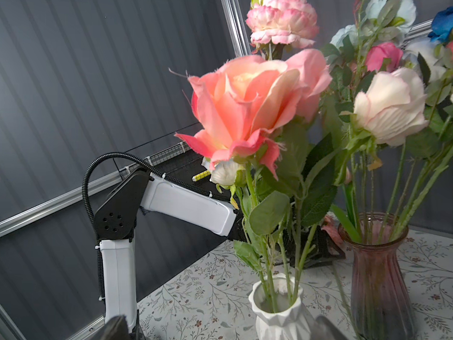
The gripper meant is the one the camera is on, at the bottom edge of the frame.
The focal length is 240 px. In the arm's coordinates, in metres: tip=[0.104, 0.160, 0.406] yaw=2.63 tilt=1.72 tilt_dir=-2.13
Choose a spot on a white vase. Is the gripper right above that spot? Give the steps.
White vase: at (283, 329)
Spot straight below the gripper: below the picture
Error right in the picture ≈ 0.026 m
Error up in the picture ≈ 0.157 m
Picture right, in the arm's axes = (cos(yaw), sin(yaw)) = (cos(2.63), sin(2.63)) = (-0.872, 0.490)
Picture up, in the arm's axes = (-sin(yaw), cos(yaw)) = (-0.490, -0.872)
Move = error right * picture right + error up * picture up = 0.026 * (-0.872, 0.490) + 0.157 * (-0.490, -0.872) = (-0.100, -0.124) m
Goal = tip + move = (0.104, 0.160) + (-0.100, -0.124) = (0.004, 0.036) m
Distance to move = sqrt((-0.100)^2 + (-0.124)^2) = 0.159 m
Lined up (within 0.02 m)? 0.159 >= 0.02, so no
